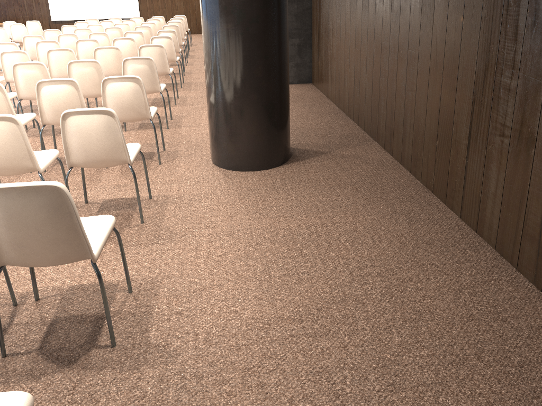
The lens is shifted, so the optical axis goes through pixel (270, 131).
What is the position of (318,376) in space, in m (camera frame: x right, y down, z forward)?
(0.21, 1.07, 2.02)

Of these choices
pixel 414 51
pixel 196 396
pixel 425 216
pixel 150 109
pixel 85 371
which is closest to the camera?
pixel 196 396

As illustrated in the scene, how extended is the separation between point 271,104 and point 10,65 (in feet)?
13.7

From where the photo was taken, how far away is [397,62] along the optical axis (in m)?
4.27

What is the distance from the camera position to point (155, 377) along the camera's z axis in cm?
204

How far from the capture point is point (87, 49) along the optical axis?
7.52m

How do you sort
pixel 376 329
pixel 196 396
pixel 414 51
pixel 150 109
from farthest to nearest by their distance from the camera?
1. pixel 150 109
2. pixel 414 51
3. pixel 376 329
4. pixel 196 396

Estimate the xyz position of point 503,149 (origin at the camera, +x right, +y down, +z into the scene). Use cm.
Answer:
(139, 11, 277)

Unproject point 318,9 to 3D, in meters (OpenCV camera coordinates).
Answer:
(0.74, -1.89, 7.20)

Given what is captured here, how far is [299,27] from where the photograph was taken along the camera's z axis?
7.73 metres

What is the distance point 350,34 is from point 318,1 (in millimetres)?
1719

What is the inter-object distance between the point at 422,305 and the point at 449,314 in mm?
136

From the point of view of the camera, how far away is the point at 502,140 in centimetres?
278

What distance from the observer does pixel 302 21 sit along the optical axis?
771cm

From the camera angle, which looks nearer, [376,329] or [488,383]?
[488,383]

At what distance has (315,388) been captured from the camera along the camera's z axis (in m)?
1.96

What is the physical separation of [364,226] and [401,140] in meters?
1.31

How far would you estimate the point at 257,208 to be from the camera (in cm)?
357

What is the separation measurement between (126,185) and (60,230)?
210 cm

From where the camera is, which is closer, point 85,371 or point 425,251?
point 85,371

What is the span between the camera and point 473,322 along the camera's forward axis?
2.32 metres

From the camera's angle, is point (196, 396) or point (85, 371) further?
point (85, 371)

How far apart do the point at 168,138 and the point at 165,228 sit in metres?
2.11
